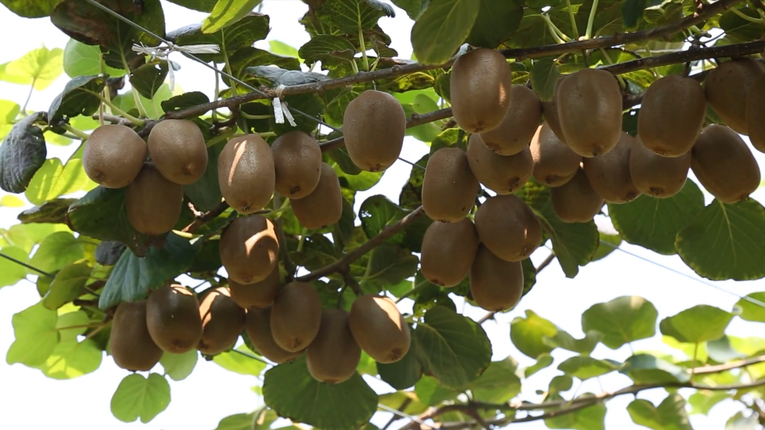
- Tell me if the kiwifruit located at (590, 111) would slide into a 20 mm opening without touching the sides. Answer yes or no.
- no
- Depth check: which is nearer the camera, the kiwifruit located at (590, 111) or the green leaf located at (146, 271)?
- the kiwifruit
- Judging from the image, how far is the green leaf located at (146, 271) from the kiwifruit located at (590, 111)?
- 16.5 in
